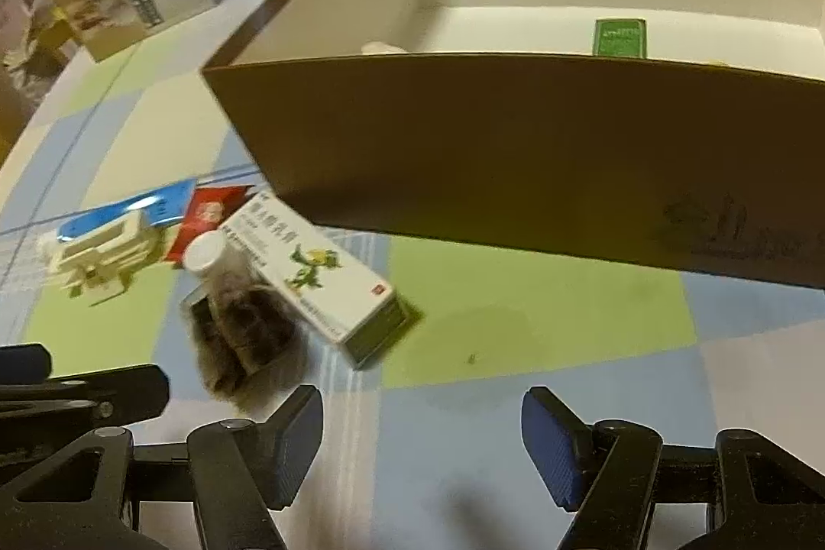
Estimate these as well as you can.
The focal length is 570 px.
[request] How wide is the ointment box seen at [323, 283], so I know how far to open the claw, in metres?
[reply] Probably around 0.038 m.
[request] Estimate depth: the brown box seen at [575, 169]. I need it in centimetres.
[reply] Estimated at 23.0 cm.
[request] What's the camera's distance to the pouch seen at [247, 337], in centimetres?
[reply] The depth is 25.1 cm.
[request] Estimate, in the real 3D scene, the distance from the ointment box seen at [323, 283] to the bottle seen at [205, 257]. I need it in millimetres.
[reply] Roughly 66 mm in a straight line.
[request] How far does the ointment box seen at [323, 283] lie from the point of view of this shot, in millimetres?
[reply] It's roughly 278 mm from the lens.
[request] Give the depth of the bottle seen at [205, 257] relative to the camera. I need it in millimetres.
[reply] Approximately 284 mm.
